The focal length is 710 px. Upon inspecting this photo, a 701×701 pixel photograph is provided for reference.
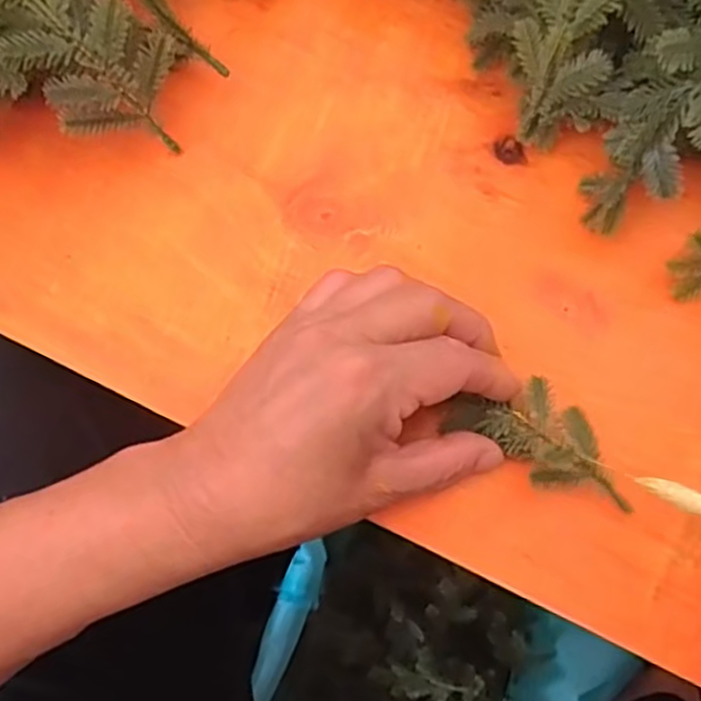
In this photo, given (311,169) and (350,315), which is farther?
(311,169)

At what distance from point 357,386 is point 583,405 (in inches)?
4.69

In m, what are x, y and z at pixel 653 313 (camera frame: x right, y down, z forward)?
(0.135, -0.017, 0.318)

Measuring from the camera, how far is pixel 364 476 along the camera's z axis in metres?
0.26

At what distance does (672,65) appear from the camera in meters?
0.27

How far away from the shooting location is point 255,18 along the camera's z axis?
0.36 m

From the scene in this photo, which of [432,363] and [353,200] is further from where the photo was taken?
[353,200]

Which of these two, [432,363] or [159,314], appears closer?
[432,363]

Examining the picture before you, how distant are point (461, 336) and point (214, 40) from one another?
0.20 metres

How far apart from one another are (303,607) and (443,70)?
0.44 metres

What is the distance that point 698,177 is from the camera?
1.062 feet

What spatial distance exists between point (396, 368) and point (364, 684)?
0.50m

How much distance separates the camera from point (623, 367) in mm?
313

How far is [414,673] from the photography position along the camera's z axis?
637 mm

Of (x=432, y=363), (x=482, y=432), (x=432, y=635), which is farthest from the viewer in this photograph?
(x=432, y=635)

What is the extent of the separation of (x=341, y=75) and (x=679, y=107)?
0.16 meters

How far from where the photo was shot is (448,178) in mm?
333

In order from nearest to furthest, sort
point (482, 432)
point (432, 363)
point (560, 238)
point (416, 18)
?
point (432, 363) < point (482, 432) < point (560, 238) < point (416, 18)

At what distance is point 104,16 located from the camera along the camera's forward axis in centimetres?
29.7

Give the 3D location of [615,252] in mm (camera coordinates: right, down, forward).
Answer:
(120, -44, 322)

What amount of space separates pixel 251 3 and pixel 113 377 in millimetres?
202

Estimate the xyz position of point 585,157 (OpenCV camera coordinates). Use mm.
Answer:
(110, -91, 334)

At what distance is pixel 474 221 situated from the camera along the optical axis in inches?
12.92
